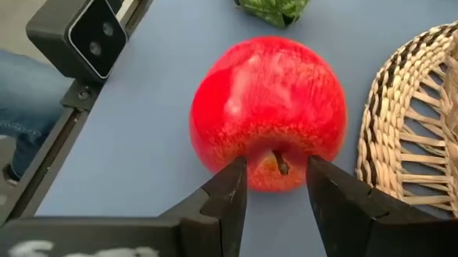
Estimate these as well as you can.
**how far left or right do the fingers have to go to be in line with the basket near x=430, y=130
I need it in m.**
right by 0.122

**how far left or right do the fingers have to go to be in line with the large pink-red apple
I need it in m.**
left by 0.004

**For this image, determine the depth of the basket near x=430, y=130. I need it in m.**
0.186

**Up or down, and how much, to bring the fingers in line with the large pink-red apple in the wrist camera picture, in m?**
up by 0.022

